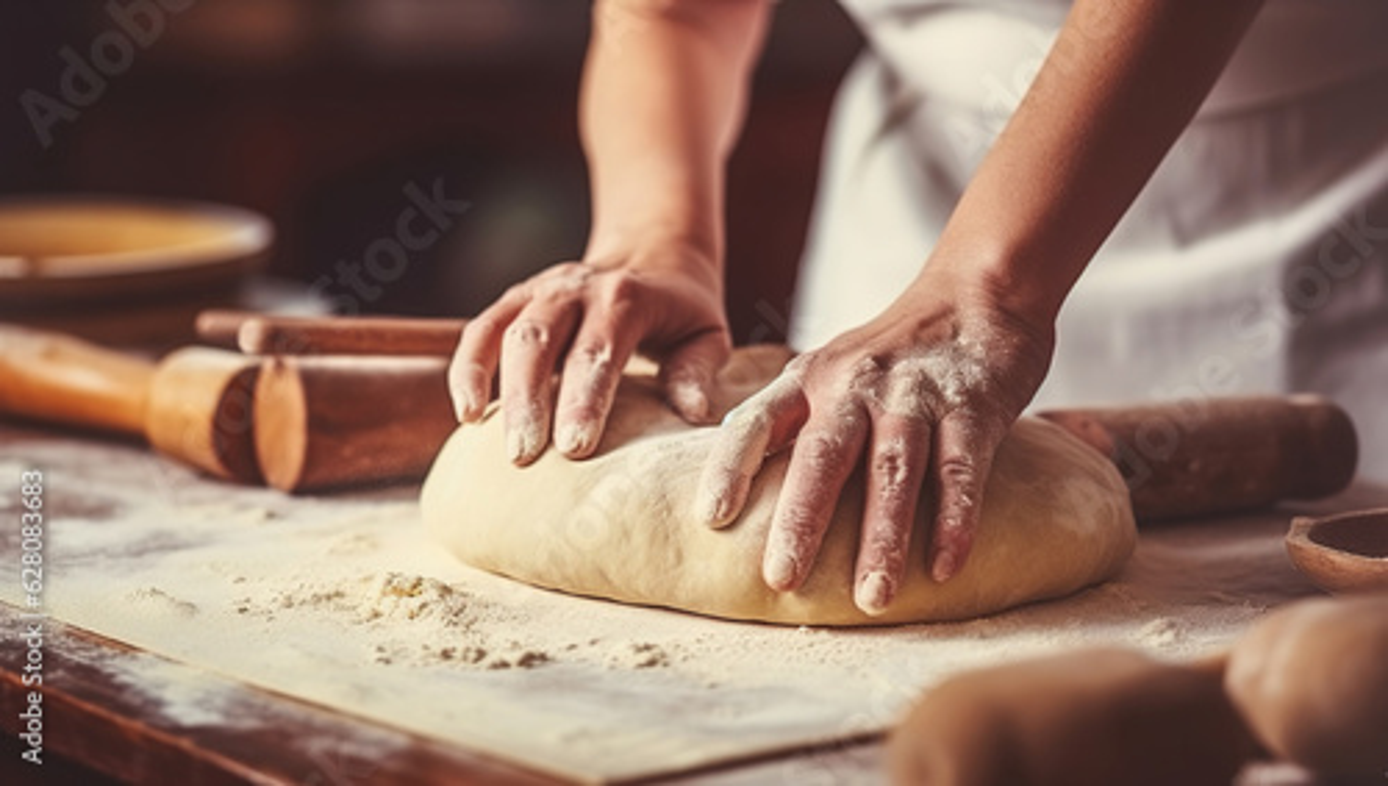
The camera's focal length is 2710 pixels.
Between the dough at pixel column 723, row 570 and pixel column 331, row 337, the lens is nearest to the dough at pixel column 723, row 570.
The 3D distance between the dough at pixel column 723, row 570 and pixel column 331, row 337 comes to 26.9cm.
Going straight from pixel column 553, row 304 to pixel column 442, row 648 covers 20.3cm.
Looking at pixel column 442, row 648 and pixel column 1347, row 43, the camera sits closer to pixel column 442, row 648.
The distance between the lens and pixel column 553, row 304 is 112.3cm.
